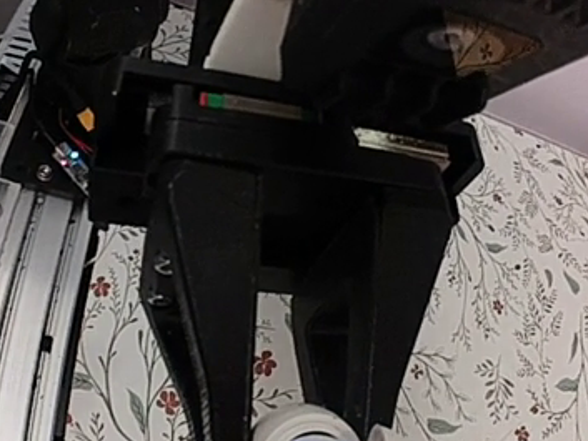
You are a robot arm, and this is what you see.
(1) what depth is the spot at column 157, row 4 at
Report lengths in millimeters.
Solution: About 354 mm.
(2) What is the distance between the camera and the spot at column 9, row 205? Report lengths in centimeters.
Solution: About 38 cm.
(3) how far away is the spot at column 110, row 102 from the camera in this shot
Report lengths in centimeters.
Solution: Around 12 cm.
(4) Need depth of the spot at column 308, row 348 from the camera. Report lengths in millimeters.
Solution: About 154 mm.
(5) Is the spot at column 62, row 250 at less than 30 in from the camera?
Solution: Yes
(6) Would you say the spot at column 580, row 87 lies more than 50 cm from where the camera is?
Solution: Yes
